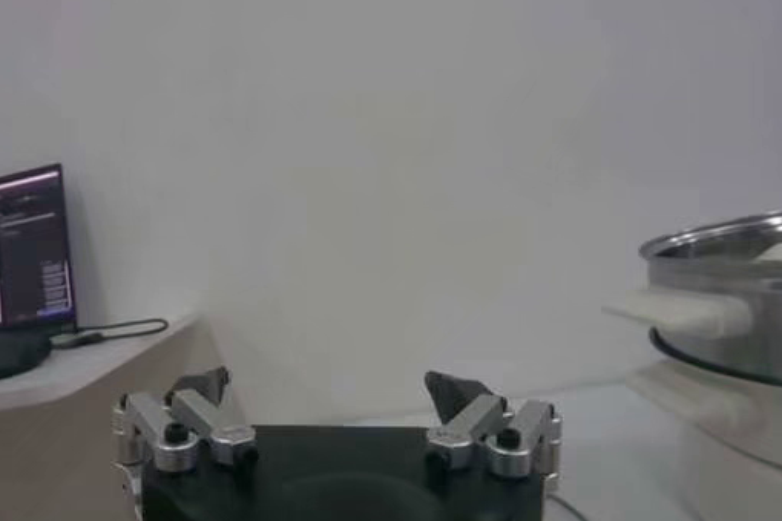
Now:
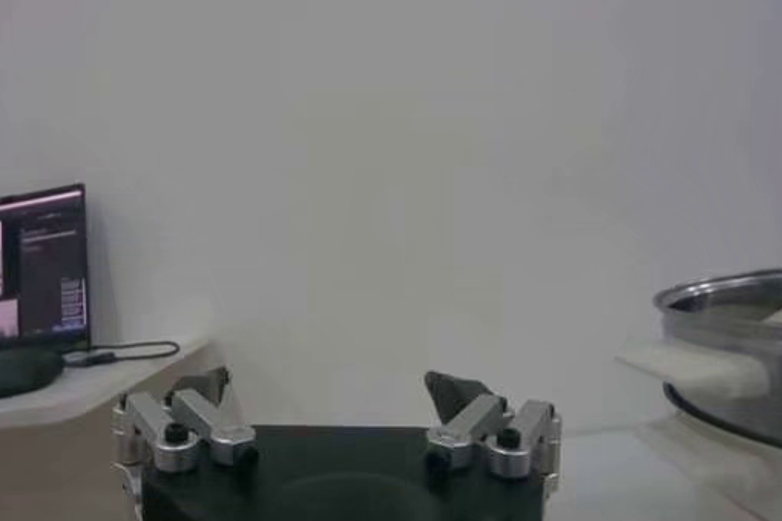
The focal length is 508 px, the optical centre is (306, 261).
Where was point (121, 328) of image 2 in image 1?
[108, 307]
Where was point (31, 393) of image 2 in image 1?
[18, 375]
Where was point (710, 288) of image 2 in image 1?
[693, 238]
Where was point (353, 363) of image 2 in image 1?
[343, 332]
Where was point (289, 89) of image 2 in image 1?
[265, 57]
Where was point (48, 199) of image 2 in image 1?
[24, 182]
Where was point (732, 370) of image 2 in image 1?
[715, 310]
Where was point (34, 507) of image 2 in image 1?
[31, 493]
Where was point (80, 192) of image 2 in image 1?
[57, 172]
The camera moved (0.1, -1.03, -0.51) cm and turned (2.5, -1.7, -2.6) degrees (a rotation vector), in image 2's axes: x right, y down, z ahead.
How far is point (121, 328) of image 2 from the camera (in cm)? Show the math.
Same point in image 1: (108, 307)
Lens distortion: small
Without the rotation = (108, 307) rotated by (-2.5, 1.7, 2.6) degrees = (122, 320)
Parallax in y = 320 − 328 = -8 px, too small to triangulate
Depth by eye ≈ 82.9 cm
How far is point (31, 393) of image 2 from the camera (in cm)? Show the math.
Same point in image 1: (18, 375)
Lens distortion: small
Without the rotation = (18, 375) rotated by (-2.5, 1.7, 2.6) degrees = (29, 384)
Parallax in y = 384 − 393 = -9 px, too small to triangulate
Depth by eye ≈ 49.2 cm
